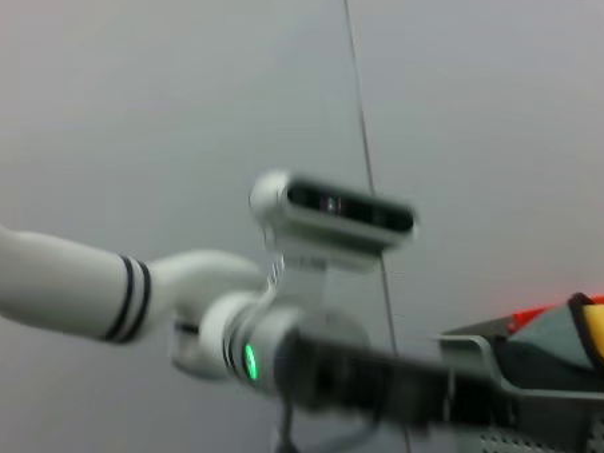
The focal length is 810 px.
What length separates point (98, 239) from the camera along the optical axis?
2.356 feet

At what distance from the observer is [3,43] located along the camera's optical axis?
2.343 ft

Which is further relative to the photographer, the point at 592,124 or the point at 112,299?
the point at 592,124

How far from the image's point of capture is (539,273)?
2.515 ft

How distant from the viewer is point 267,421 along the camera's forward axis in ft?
2.371

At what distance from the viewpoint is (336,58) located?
74.5cm

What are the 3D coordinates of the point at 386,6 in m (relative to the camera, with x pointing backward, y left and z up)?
(-0.750, -0.078, 0.202)

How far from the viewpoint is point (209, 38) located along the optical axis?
0.733m

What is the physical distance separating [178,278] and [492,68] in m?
0.402

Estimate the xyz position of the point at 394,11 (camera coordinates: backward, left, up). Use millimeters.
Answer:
(-750, -86, 198)

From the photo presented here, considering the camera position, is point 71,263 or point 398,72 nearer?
point 71,263

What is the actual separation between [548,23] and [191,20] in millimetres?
331

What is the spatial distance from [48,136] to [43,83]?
0.046 m

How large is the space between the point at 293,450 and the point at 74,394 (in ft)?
0.645

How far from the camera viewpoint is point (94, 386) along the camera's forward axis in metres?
0.703

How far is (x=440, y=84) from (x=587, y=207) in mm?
185

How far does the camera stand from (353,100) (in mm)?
747

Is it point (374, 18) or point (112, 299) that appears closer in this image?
point (112, 299)

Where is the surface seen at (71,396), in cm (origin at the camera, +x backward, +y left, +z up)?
(-70.1, 19.7, -14.6)

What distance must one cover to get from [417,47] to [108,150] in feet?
0.969

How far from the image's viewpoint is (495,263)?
0.762 metres
